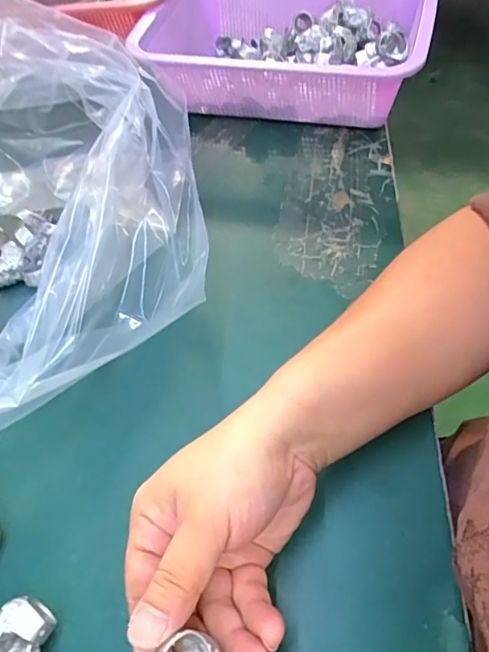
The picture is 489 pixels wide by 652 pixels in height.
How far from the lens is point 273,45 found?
0.487 meters

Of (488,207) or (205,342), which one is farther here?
(205,342)

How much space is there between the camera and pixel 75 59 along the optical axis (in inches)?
14.68

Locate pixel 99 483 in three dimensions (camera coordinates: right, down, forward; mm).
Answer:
(-89, 98, 319)

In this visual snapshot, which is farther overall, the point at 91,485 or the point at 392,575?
the point at 91,485

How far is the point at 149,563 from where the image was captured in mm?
230

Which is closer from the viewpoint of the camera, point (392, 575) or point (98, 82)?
point (392, 575)

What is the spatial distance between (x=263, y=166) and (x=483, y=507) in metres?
0.345

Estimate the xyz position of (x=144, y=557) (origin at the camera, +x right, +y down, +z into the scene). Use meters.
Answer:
(-0.045, 0.105, 0.231)

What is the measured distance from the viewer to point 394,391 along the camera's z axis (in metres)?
0.267

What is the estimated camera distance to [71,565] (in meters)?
0.293

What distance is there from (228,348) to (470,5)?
7.460 ft

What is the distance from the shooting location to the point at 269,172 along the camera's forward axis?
45.9 centimetres

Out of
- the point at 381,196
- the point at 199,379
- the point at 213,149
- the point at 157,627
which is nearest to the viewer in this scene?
the point at 157,627

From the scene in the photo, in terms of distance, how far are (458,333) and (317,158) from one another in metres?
0.246

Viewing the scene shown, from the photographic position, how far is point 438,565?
0.261 metres

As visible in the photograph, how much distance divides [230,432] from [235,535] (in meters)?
0.046

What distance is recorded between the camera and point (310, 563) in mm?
274

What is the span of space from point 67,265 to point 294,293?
0.529ft

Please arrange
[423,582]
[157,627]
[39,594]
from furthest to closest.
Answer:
[39,594] → [423,582] → [157,627]

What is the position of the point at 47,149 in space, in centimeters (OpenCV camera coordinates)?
(-16.0, -14.4, 43.0)

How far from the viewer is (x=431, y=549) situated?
266 mm

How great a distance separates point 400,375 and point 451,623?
0.417ft
